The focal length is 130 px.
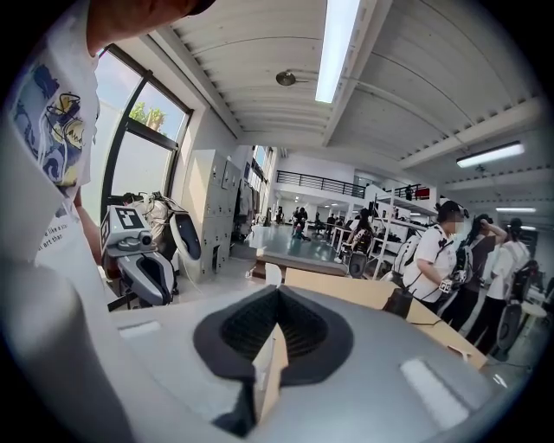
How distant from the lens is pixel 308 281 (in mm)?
854

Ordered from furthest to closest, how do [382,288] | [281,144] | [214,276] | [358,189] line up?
[358,189], [281,144], [214,276], [382,288]

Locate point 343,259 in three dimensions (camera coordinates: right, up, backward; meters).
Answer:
(1.453, -0.860, -2.681)

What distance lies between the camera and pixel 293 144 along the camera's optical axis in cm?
251.3

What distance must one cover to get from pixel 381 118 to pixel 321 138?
4.000 ft

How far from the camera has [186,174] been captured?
5.093 feet

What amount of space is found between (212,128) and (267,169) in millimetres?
3269

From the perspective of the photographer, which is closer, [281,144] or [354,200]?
[281,144]

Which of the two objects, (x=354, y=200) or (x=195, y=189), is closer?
(x=195, y=189)

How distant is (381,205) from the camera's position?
8.116ft

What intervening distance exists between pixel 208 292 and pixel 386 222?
3.258m

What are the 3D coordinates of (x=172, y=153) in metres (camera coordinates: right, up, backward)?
(-1.544, 0.985, -1.484)

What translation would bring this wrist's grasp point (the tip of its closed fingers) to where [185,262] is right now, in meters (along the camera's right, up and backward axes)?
(-1.307, -0.545, -1.482)

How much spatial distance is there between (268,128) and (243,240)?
9.064 feet

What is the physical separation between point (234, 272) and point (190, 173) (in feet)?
5.723

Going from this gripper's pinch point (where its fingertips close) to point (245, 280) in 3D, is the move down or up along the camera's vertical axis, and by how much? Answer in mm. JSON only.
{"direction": "down", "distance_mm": 935}

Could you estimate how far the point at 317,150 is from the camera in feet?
8.297

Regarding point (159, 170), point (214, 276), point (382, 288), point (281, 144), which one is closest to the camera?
point (382, 288)

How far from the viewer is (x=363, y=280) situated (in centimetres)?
93.5

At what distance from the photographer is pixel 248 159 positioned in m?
3.615

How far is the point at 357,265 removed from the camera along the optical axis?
2.080 metres

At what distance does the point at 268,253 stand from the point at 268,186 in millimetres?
3133

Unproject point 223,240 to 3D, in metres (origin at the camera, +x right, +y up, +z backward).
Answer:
(-0.951, -0.357, -2.178)

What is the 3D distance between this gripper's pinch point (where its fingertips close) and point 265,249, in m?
2.997

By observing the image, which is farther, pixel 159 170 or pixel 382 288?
pixel 159 170

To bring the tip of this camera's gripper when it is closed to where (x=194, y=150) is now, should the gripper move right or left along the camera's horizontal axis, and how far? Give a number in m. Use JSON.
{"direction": "left", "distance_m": 1.208}

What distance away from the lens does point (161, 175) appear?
1.462 metres
